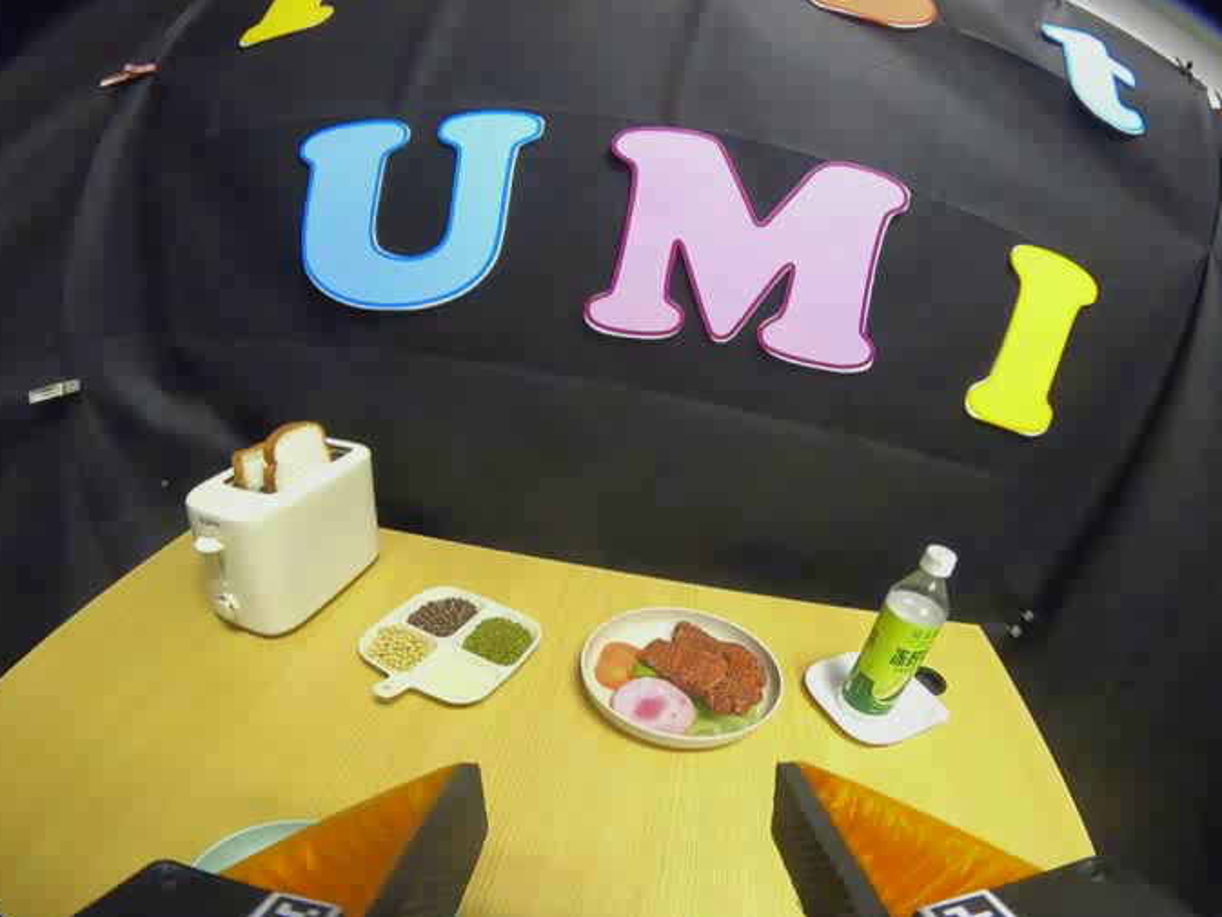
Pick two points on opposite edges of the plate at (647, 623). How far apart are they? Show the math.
True size ~ 19.9 cm
Edges: (581, 678), (781, 678)
Size in the image = 781 - 581 = 200 px
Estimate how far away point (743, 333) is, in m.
0.610
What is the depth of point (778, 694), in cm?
55.0
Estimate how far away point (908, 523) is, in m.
0.731
